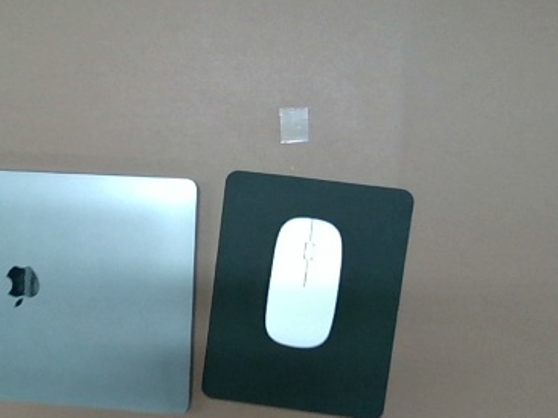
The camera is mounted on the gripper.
1. With only a small cloth at hand, which would be harder to cover completely, the silver laptop or the white mouse?
the silver laptop
2. The white mouse is bigger than the silver laptop in real life: true or false?
false
3. If the image were rotated by 180 degrees, would the white mouse lie to the right or left of the silver laptop?
left
4. Asked which side of the white mouse the silver laptop is on, which answer would be the truth, right or left?
left
